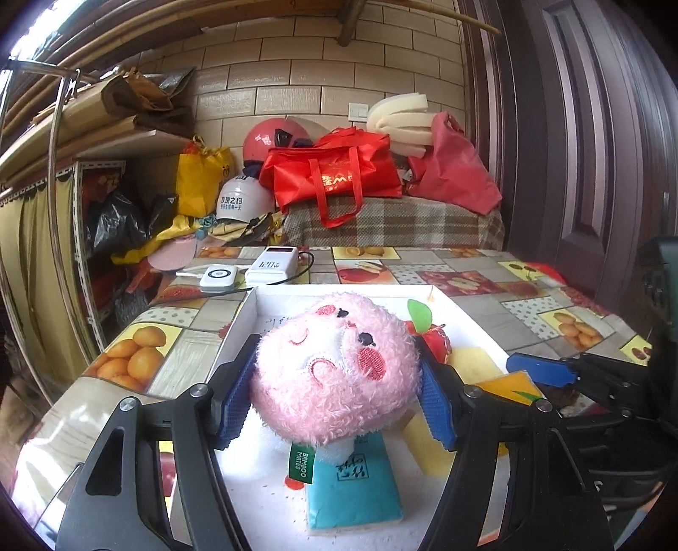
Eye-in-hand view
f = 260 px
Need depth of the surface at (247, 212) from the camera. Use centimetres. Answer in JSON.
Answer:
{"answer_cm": 80.6}
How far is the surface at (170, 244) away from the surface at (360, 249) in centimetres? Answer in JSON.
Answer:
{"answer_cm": 63.8}
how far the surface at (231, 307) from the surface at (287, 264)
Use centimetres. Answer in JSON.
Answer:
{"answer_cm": 12.0}
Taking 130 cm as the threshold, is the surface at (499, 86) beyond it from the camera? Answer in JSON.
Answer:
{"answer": false}
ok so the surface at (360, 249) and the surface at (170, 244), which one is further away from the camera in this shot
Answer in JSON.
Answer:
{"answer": "surface at (170, 244)"}
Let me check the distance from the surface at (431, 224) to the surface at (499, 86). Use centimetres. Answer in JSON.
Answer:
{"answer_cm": 68.4}
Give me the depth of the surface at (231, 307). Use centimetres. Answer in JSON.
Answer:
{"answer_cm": 35.1}
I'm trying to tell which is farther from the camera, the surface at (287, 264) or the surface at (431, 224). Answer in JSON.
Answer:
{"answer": "surface at (431, 224)"}
